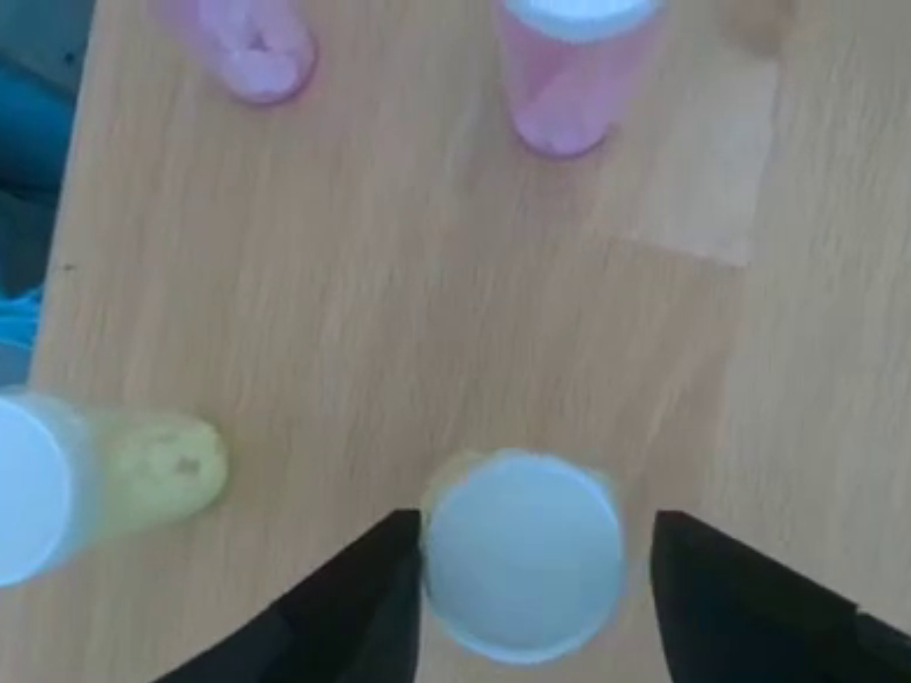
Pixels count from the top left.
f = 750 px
the yellow bottle at (17, 486) relative to gripper = Left 70mm, up 12mm, back 8mm.
the white-capped bottle at (523, 555) sideways distance from gripper = Left 4mm.
distance camera to the white-capped bottle at (523, 555) = 90mm.
